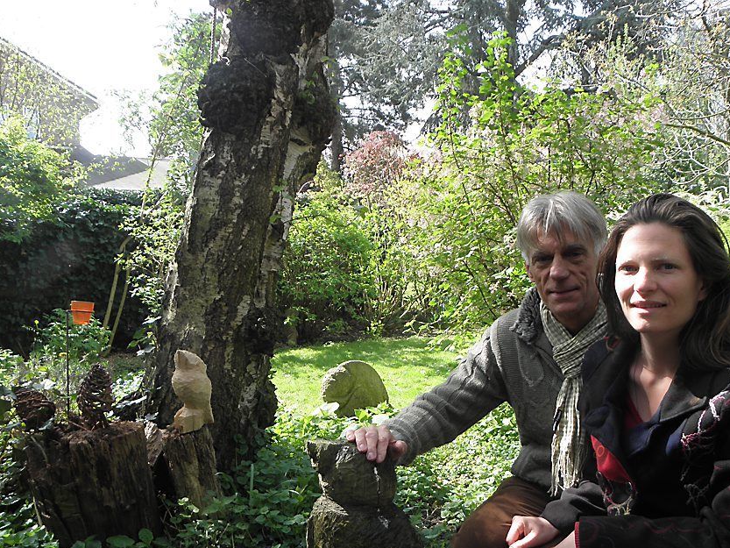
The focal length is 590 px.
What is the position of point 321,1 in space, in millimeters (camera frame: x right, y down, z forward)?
(-254, -1583, 3428)

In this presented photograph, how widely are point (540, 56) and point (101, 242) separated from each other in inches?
520

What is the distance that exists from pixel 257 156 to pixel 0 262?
6.33 m

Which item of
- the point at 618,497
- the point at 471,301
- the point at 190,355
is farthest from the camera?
the point at 471,301

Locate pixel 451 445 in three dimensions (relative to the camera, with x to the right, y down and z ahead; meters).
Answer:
(0.65, 1.29, 4.43)

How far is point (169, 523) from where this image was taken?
2.73 meters

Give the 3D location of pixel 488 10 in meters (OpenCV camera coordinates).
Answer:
(3.26, -6.96, 15.56)

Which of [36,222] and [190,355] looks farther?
[36,222]

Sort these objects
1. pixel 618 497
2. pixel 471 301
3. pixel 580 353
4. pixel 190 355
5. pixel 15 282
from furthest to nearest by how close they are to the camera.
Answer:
1. pixel 15 282
2. pixel 471 301
3. pixel 190 355
4. pixel 580 353
5. pixel 618 497

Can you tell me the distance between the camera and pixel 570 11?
16393 millimetres

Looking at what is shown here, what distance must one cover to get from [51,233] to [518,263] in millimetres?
6883

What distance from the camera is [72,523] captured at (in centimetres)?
248

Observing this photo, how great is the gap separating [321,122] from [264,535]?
2340 mm

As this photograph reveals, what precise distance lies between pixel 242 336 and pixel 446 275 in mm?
2054

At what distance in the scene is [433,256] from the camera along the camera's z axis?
15.6ft

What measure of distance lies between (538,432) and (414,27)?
53.1ft

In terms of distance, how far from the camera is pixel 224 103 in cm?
311

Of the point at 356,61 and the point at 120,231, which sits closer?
the point at 120,231

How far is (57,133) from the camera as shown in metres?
16.7

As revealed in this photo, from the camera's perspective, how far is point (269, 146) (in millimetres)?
3306

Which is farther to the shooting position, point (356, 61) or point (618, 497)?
point (356, 61)

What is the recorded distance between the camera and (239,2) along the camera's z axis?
3281mm

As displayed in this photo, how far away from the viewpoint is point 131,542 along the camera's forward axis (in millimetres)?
2473
